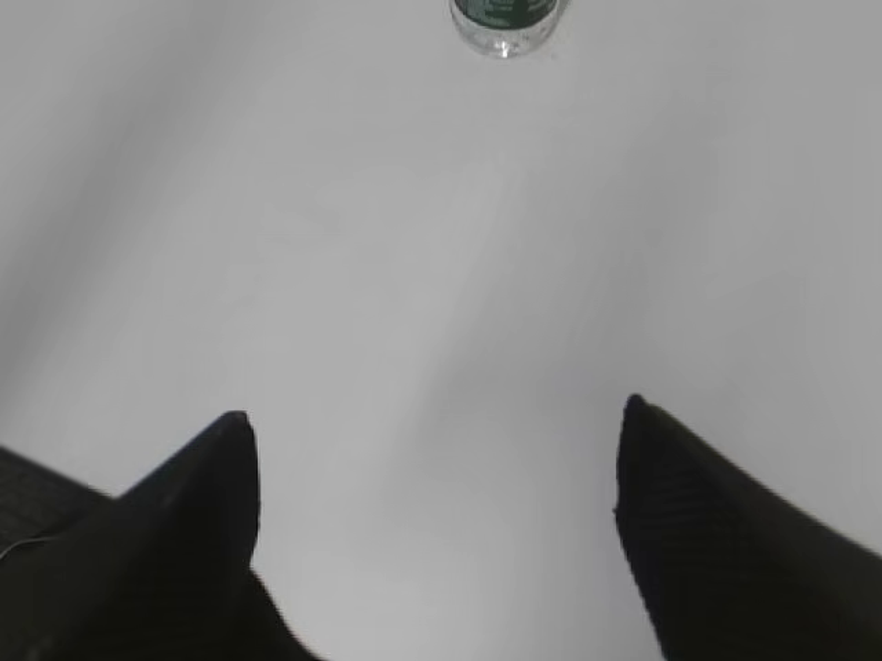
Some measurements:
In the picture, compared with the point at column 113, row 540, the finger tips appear higher.
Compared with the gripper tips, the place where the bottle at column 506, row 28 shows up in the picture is higher.
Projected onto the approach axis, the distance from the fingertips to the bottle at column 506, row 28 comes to 11.6 inches.
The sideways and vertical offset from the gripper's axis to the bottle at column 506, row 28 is 1.7 inches to the right and 2.3 inches up.
